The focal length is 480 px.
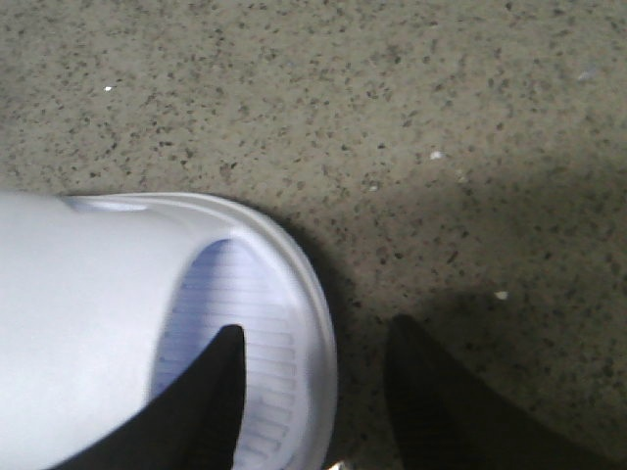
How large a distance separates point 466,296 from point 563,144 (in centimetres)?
5.8

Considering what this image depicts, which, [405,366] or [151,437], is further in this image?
[405,366]

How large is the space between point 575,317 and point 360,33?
126mm

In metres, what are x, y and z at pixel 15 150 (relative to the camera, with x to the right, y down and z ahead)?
(-0.142, -0.035, 0.227)

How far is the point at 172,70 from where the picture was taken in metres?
0.211

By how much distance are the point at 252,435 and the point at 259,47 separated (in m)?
0.148

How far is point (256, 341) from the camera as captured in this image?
15.2 cm

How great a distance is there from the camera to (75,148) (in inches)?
8.52

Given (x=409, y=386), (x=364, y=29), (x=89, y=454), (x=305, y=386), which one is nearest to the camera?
(x=89, y=454)

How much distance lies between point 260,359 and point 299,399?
1.8cm

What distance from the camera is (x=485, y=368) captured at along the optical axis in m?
0.145

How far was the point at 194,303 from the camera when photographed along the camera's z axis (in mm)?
158

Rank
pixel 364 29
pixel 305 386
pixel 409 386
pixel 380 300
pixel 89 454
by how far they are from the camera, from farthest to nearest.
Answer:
pixel 364 29
pixel 380 300
pixel 305 386
pixel 409 386
pixel 89 454

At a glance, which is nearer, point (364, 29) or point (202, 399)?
point (202, 399)

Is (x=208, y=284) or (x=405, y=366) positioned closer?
(x=405, y=366)

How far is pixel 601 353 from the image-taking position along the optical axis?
0.449 feet

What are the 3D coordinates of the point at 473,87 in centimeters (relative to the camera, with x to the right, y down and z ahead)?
(5.4, -4.8, 16.8)

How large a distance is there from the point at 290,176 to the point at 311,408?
0.274 feet

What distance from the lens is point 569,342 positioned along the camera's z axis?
0.140 metres

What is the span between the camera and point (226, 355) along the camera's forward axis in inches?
3.74

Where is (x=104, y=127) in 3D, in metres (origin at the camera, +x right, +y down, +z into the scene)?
(-0.095, -0.043, 0.214)

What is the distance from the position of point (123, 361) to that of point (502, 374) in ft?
0.358

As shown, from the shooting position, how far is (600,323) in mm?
139
